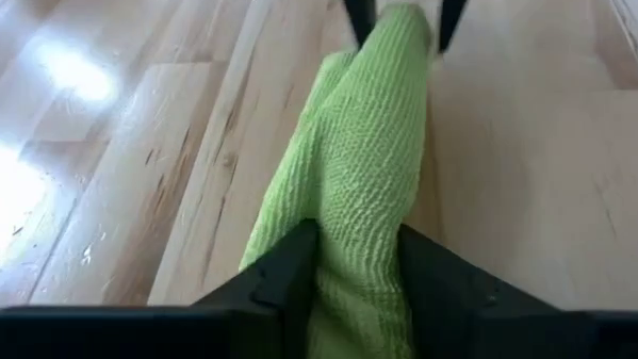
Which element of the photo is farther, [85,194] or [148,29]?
[148,29]

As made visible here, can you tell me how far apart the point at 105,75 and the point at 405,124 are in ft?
0.475

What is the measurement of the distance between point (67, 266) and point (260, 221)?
2.63 inches

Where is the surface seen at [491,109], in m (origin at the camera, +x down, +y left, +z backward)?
(-0.026, -0.065, -0.127)

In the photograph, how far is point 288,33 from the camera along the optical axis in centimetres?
16.1

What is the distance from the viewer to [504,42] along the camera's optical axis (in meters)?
0.142

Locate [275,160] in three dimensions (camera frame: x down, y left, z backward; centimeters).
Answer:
(-0.7, 1.6, -12.9)

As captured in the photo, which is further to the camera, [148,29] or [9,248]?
[148,29]

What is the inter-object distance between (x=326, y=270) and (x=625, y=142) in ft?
0.360

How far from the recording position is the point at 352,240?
93 millimetres

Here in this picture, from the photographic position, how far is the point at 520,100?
0.127 meters

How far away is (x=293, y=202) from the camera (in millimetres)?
101

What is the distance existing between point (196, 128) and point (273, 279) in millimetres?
93

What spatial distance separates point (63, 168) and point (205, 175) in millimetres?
62

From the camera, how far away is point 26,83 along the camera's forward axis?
169 millimetres

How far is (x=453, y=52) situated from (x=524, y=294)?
0.112 metres

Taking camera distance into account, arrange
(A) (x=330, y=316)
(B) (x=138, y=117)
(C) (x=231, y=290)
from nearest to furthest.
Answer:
(C) (x=231, y=290) < (A) (x=330, y=316) < (B) (x=138, y=117)

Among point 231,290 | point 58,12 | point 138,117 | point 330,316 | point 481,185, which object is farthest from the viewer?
point 58,12

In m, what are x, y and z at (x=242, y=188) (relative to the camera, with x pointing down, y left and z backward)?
(0.003, 0.028, -0.125)

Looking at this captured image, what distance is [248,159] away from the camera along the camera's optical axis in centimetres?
13.1

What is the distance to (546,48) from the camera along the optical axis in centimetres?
13.7

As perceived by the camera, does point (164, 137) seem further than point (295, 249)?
Yes

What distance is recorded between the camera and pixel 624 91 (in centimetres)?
12.2
